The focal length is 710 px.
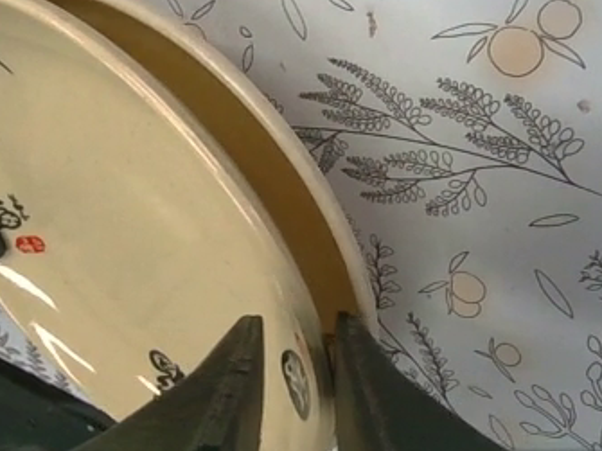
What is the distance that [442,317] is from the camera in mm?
185

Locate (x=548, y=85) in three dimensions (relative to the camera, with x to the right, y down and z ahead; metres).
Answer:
(0.051, -0.029, 0.146)

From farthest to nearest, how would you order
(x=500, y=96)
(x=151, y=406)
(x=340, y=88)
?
(x=340, y=88) → (x=500, y=96) → (x=151, y=406)

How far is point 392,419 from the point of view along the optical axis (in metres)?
0.09

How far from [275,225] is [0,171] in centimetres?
11.9

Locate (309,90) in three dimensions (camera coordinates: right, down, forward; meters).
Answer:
(0.002, -0.034, 0.180)

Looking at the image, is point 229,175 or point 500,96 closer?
point 229,175

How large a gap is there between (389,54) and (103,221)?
98mm

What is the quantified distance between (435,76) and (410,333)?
0.07m

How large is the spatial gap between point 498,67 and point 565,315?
0.06 metres

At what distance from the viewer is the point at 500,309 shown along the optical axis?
174mm

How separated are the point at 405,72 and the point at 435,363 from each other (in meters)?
0.08

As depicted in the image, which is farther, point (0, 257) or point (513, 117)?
point (0, 257)

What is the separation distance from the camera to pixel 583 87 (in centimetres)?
14.3

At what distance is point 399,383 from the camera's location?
0.334 feet

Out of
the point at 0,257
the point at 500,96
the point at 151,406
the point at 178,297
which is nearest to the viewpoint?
the point at 151,406

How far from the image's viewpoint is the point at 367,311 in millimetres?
149

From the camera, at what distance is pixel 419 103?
6.48 inches

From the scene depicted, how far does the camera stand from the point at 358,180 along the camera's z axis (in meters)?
0.18

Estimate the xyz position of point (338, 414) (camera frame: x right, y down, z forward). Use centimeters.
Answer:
(0.7, 3.8, 14.0)

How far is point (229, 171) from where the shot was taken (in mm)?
126

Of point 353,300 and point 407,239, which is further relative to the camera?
point 407,239

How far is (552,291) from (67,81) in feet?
0.42
